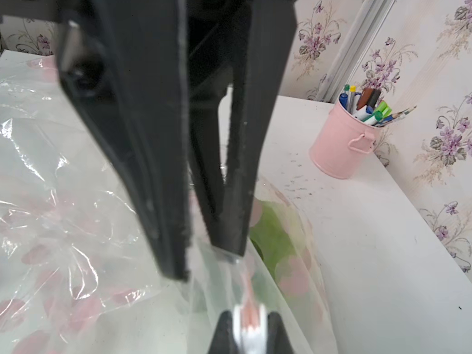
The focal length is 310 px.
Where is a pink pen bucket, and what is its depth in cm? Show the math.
Position in the image: (344, 142)
Endpoints: (327, 174), (357, 120)
Size in pixels = √((357 - 327)² + (174 - 120)²) = 62 px
Real size ≈ 10.9 cm
Depth = focal length × real size / size in pixels = 310 × 10.9 / 62 = 54.5 cm
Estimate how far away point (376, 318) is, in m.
0.38
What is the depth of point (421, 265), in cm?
47.7
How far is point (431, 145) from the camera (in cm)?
59.5
